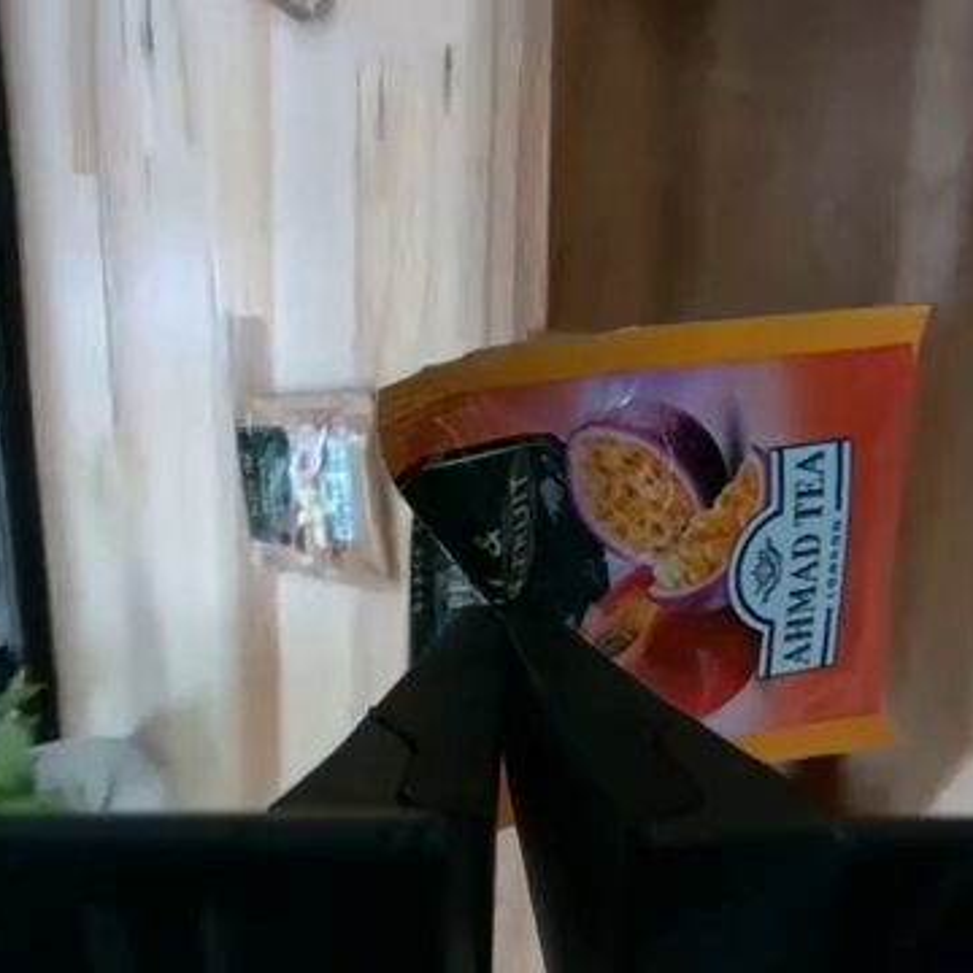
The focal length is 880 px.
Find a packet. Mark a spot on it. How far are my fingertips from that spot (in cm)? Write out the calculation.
Where the fingertips would meet: pixel (505, 648), depth ≈ 11.0 cm
Packet: pixel (306, 458), depth ≈ 30.5 cm
Forward = object depth - fingertip depth = 30.5 - 11.0 = 19.5 cm
Right of the fingertips ≈ -5.1 cm
Down from the fingertips ≈ -3.2 cm
Distance = √(forward² + right² + down²) = √(19.5² + (-5.1)² + (-3.2)²) = 20.4 cm
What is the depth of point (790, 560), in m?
0.110
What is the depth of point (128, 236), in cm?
37.5
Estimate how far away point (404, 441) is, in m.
0.099
